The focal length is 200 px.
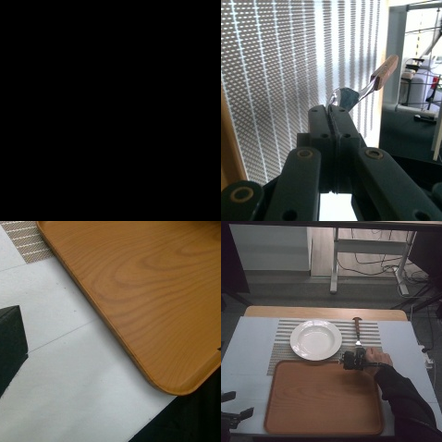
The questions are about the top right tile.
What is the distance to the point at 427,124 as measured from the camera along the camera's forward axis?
2014 millimetres

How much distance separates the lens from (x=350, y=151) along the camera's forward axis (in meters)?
0.08

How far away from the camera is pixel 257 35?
3.57 inches

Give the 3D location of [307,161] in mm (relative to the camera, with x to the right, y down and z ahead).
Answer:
(-8, 17, 68)

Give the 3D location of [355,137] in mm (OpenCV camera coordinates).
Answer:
(10, 11, 85)

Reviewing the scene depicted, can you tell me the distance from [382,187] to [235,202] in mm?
40

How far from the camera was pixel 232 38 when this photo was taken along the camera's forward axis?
80 millimetres

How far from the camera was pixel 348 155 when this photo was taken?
85mm

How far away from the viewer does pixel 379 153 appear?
7.4 centimetres

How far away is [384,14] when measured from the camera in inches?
9.89

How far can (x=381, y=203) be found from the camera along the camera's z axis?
5.6 centimetres

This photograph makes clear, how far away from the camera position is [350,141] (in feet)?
0.28

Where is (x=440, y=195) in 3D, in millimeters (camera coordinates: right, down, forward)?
(29, 23, 58)

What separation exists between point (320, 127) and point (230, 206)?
0.165ft

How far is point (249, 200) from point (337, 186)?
4.3 cm
